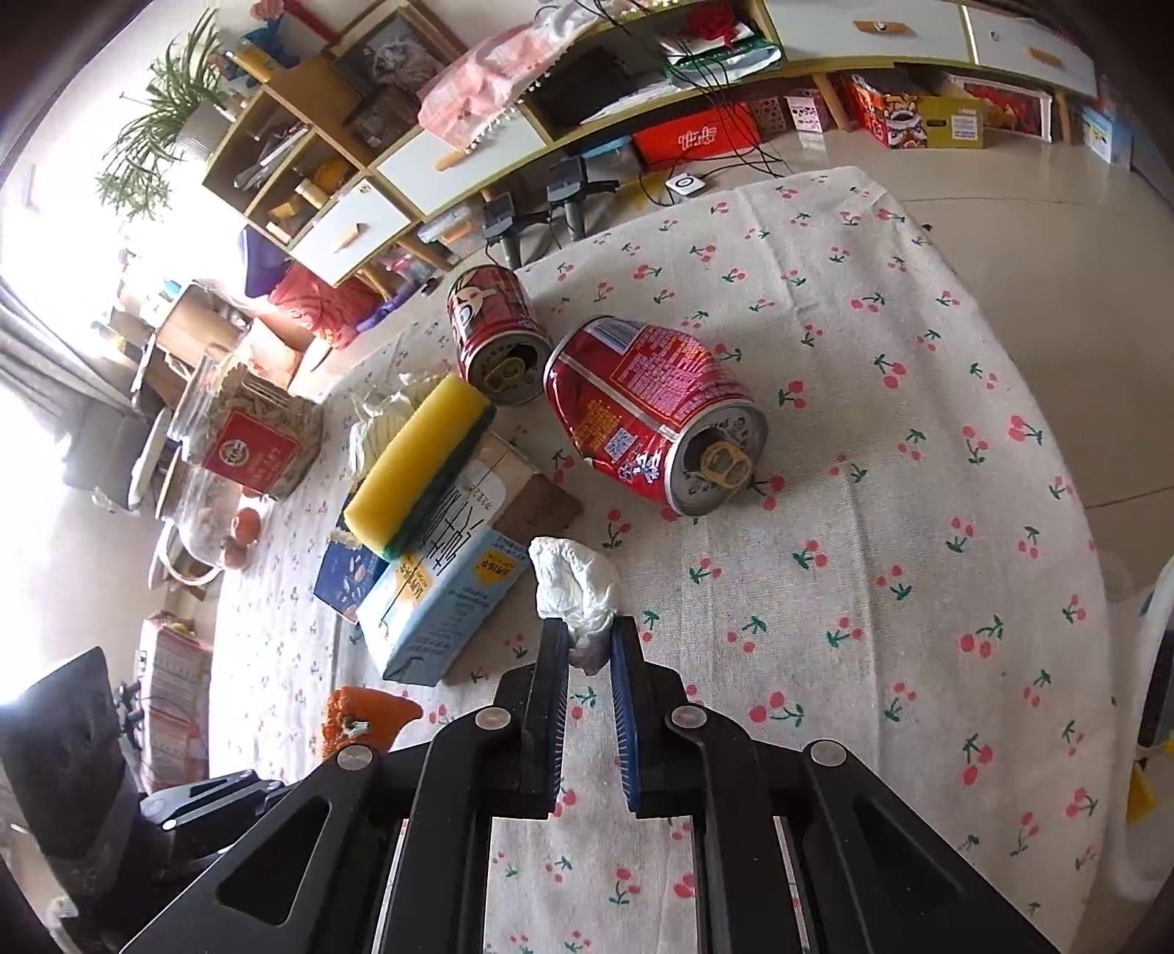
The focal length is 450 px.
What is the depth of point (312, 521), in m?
0.32
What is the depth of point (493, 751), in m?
0.07
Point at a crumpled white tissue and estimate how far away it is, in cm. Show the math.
Position in the image: (571, 580)
Edge pixels: (537, 610), (618, 598)
Apparent size = sqrt((618 - 537)^2 + (610 - 598)^2) = 82 px
True size ≈ 2.3 cm
Depth = focal length * true size / apparent size = 450 * 2.3 / 82 = 12.6 cm
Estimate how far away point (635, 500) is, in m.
0.19
